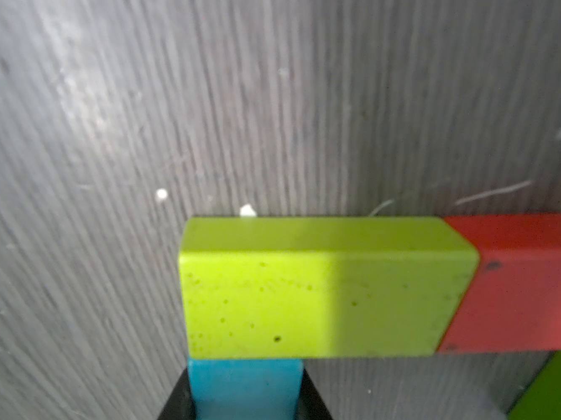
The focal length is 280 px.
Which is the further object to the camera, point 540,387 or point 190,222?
point 540,387

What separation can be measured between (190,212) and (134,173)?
14 mm

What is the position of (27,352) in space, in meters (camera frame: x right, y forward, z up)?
(-0.078, 0.077, -0.041)

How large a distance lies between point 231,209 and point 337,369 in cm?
6.6

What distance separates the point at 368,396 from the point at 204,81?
110 millimetres

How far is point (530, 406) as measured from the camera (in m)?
0.108

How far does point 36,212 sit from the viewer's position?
0.058m

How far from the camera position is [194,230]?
0.058 meters

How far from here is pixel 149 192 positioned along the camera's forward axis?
60 millimetres

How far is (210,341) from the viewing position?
62 mm

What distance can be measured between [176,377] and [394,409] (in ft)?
0.269

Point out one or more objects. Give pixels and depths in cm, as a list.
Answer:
- teal block [245, 419]: 7.7 cm
- red block [557, 278]: 6.4 cm
- lime green block [318, 288]: 5.8 cm

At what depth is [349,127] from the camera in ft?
0.196

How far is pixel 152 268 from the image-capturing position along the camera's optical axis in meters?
0.069

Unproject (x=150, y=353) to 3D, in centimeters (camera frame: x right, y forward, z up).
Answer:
(-4.1, 8.3, -4.2)

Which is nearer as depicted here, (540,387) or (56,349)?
(56,349)

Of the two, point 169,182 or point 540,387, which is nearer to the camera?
point 169,182

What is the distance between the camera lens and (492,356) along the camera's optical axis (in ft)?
0.329
